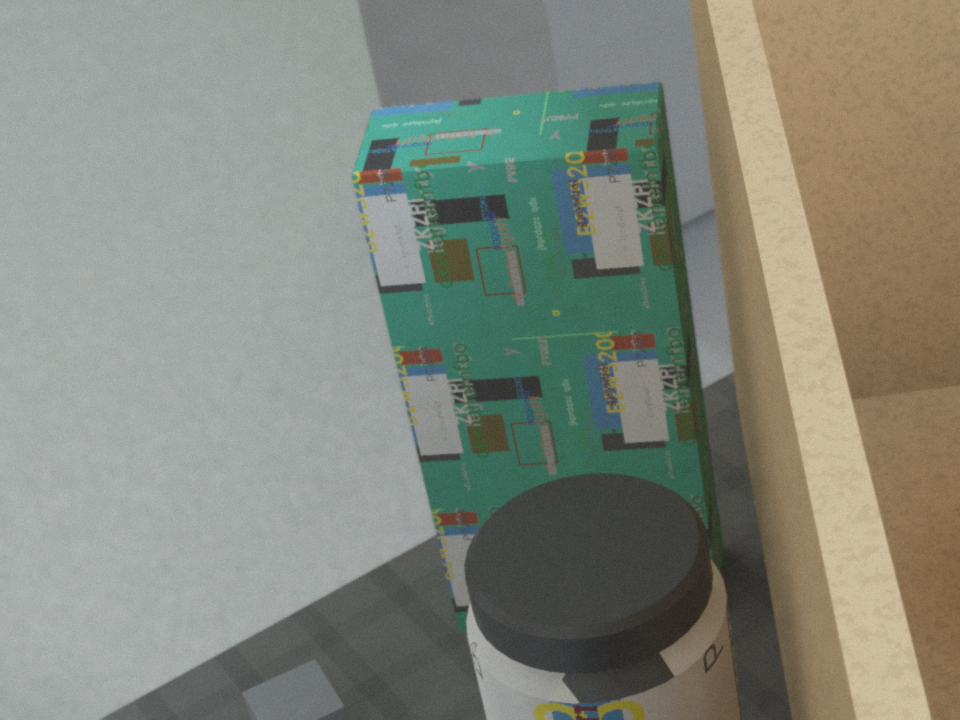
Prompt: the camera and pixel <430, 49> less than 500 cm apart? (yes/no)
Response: yes

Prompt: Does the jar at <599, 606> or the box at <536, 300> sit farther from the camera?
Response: the box

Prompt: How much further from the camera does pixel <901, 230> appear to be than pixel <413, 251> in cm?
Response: 10.4 cm

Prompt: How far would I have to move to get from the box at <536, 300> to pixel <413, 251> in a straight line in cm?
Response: 3.7 cm

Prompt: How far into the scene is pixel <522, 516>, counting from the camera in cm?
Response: 49.4 cm

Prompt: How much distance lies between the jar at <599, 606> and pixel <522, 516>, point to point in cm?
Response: 3.9 cm

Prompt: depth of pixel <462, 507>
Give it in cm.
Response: 61.6 cm

